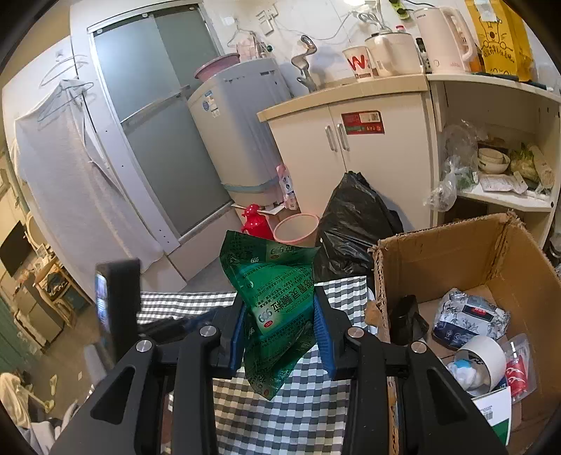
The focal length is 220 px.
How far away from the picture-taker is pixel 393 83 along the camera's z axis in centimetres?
42.4

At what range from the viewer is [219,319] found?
87 millimetres

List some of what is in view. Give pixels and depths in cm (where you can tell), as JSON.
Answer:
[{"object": "tape roll", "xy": [480, 354]}, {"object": "foil packet", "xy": [470, 315]}, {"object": "green sachet pack", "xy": [276, 300], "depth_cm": 10.2}, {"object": "open cardboard box", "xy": [455, 245], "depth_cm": 21.3}]

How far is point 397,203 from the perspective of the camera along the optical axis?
0.69 m

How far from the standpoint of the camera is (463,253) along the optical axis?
0.22 m

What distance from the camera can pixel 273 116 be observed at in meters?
0.84

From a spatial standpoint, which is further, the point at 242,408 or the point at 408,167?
the point at 408,167

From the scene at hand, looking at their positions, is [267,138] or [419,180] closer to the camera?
[419,180]

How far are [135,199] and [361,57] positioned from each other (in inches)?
51.85

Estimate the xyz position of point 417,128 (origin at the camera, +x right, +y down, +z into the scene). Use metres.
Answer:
(0.393, -0.307, 0.476)

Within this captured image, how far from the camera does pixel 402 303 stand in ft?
0.83

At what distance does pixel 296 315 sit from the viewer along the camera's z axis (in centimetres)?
10.4

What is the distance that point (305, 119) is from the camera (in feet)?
2.47

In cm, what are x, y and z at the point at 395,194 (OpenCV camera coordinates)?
(40.4, -14.4, 67.5)

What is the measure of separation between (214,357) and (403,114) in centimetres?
68.5

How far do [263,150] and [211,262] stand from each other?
2.924 feet

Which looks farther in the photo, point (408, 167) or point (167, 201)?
point (167, 201)

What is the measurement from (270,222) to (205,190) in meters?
0.54
